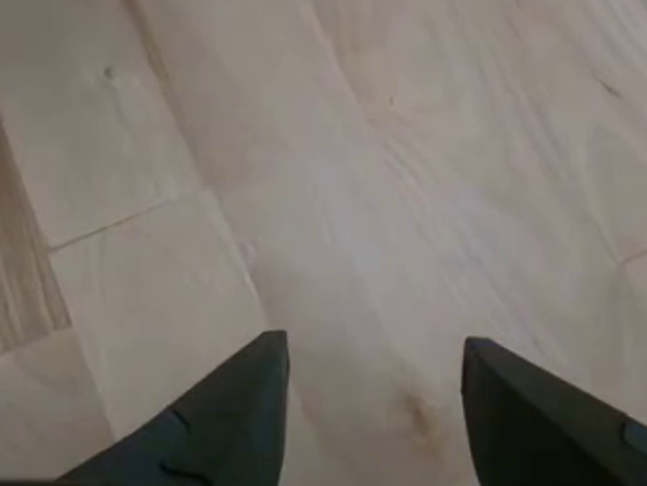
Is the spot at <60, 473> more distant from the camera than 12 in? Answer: no
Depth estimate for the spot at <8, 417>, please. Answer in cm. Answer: 15.1 cm
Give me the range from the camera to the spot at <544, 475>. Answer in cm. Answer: 7.4 cm
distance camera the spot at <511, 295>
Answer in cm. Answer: 16.2 cm
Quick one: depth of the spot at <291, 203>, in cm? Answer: 16.6 cm
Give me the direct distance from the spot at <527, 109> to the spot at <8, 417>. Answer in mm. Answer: 162 mm
